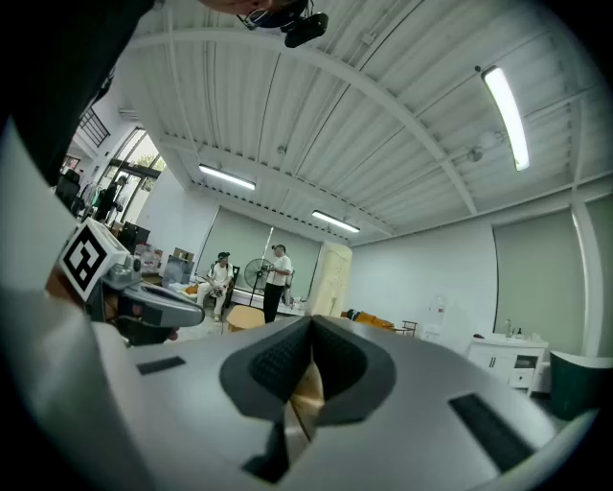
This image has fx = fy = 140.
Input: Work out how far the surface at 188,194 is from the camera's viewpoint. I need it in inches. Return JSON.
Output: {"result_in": 147.1}
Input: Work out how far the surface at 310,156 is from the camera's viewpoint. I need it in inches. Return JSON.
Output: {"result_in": 82.8}
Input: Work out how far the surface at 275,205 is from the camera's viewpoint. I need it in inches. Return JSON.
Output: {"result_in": 161.3}
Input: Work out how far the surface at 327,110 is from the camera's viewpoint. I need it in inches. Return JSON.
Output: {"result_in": 52.1}
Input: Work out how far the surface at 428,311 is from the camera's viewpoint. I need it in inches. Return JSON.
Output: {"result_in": 75.1}
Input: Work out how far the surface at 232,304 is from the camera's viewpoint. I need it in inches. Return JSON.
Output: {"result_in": 144.5}
